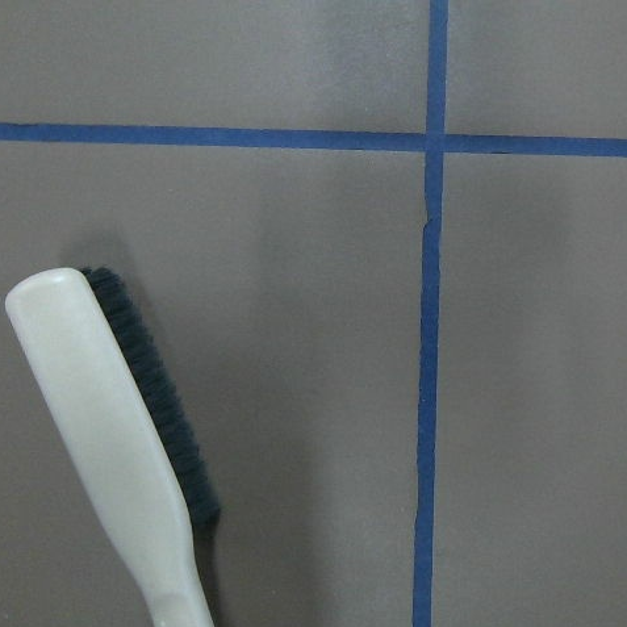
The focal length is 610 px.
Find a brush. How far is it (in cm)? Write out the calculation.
Location: (107, 388)
Edges: (78, 472), (189, 423)
Size in pixels = √((189 - 78)² + (472 - 423)²) = 121 px
Physical size ≈ 6.0 cm
Depth = focal length · physical size / size in pixels = 610 · 6.0 / 121 = 30.2 cm
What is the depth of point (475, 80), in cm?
33.7
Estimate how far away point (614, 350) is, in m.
0.335
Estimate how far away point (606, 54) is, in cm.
33.7
